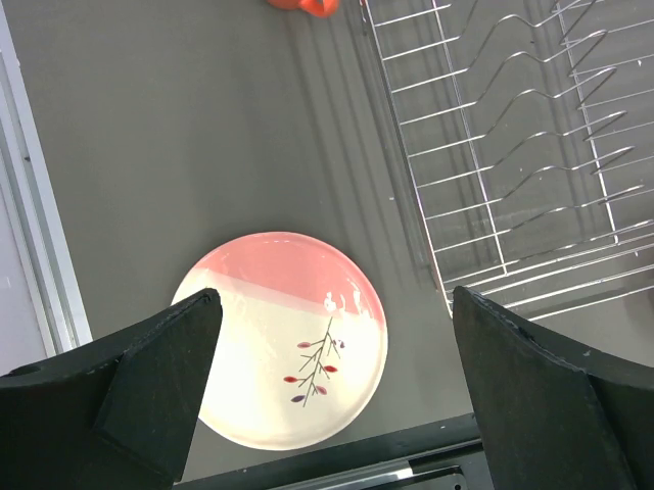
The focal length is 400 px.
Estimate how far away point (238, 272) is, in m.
0.38
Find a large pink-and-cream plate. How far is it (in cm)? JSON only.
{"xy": [300, 356], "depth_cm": 38.2}
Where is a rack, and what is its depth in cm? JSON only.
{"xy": [521, 104], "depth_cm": 37.9}
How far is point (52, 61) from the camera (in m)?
0.37
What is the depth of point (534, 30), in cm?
37.5
